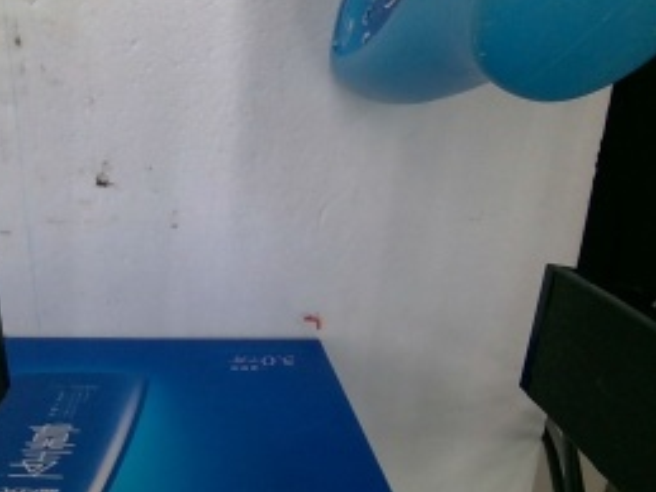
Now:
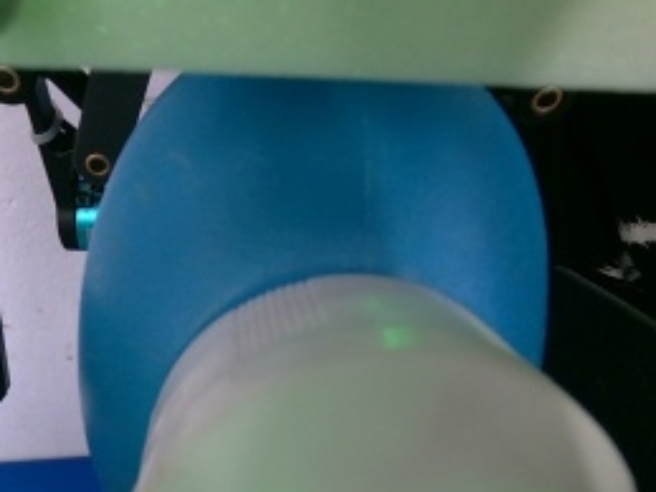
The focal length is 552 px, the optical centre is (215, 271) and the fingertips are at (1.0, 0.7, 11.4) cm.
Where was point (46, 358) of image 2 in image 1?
[150, 223]
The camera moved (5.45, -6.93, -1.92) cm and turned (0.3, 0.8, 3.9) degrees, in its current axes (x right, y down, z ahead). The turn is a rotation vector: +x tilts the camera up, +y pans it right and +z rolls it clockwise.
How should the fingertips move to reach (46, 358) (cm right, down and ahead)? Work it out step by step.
Same point in image 1: (150, 223)
Lens distortion: small
Without the rotation = (150, 223) rotated by (-0.3, -0.8, -3.9) degrees = (139, 231)
Parallax in y = 231 − 358 = -127 px
Pixels from centre = 231 − 271 = -40 px
Depth = (focal length × move down − pixels from centre × move ahead) / parallax = (552 × (-6.93) − (-40) × (-1.92)) / (-127) = (-3825.36 − 76.8) / (-127) = -3902.16 / (-127) = 30.7 cm
Right of the camera = (x − centre x) × depth / focal length = (46 − 215) × 30.7 / 552 = -9.4 cm
Down from the camera = (y − centre y) × depth / focal length = (358 − 271) × 30.7 / 552 = 4.8 cm
From the fingertips = (right, down, depth) − fingertips = (-9.4, 4.8, 30.7) − (1.0, 0.7, 11.4) = (-10.4, 4.1, 19.3) cm
Between the fingers? no
